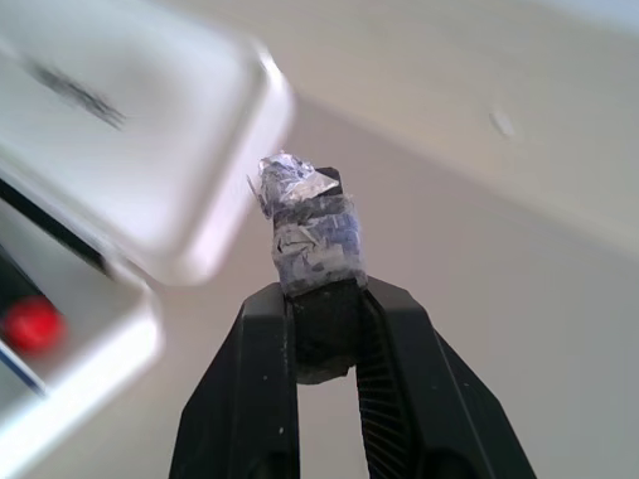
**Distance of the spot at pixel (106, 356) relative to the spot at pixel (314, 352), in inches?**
3.9 in

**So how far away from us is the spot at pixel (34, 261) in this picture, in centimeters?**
19.7 cm

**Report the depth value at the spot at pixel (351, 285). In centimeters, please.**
8.8 cm

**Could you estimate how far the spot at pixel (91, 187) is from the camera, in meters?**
0.193 m

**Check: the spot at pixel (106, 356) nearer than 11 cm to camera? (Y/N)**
N

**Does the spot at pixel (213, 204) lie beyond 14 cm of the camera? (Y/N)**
Y

